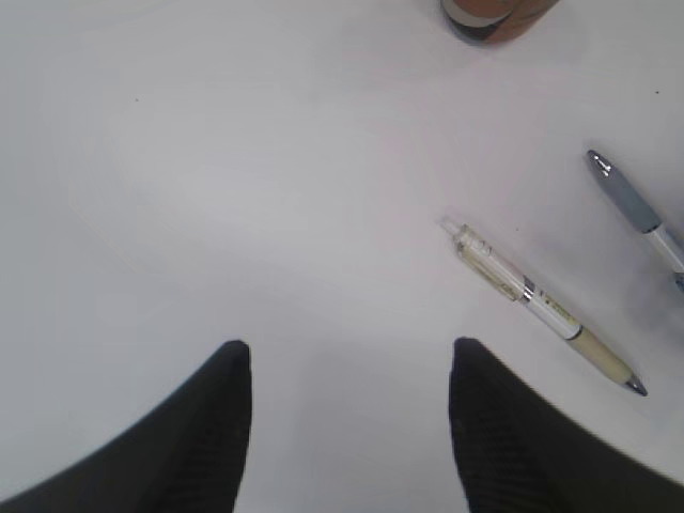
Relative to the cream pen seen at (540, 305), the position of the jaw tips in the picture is lower.
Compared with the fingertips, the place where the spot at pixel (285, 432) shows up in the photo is lower.
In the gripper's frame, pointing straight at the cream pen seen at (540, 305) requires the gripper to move down.
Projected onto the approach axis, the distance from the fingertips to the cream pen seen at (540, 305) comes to 15.1 cm.
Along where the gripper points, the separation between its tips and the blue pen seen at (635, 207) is 17.9 cm.
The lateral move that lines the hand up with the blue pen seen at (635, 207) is 15.8 cm to the right.
